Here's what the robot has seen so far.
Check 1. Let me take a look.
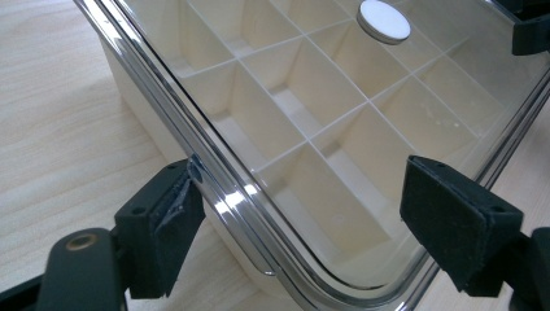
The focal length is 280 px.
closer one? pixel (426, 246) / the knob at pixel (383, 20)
pixel (426, 246)

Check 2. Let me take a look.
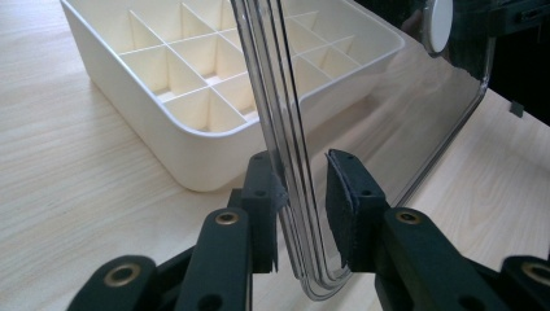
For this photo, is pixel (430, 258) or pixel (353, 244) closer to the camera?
pixel (430, 258)

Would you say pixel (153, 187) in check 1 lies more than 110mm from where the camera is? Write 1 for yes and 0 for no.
0

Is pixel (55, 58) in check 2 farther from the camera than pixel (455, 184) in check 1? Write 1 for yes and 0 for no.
1

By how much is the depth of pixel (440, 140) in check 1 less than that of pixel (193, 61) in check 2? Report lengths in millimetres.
70mm

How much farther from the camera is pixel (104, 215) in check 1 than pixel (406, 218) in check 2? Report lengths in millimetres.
77mm

